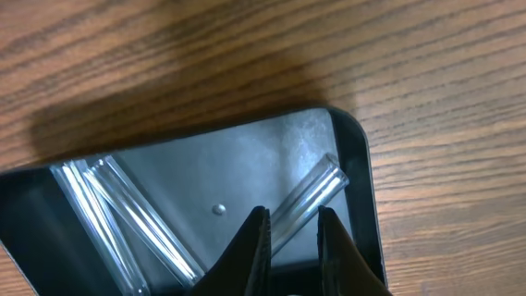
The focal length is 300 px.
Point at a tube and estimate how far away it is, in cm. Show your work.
Location: (312, 192)
Edges: (290, 193), (313, 216)
Size in pixels = √((313 - 290)² + (216 - 193)²) = 33 px
Actual size ≈ 2.1 cm
Distance from the camera = focal length × actual size / size in pixels = 300 × 2.1 / 33 = 19.1 cm
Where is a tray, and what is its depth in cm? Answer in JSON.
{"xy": [366, 193], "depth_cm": 17.0}
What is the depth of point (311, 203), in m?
0.188
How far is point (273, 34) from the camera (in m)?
0.158
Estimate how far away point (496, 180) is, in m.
0.189
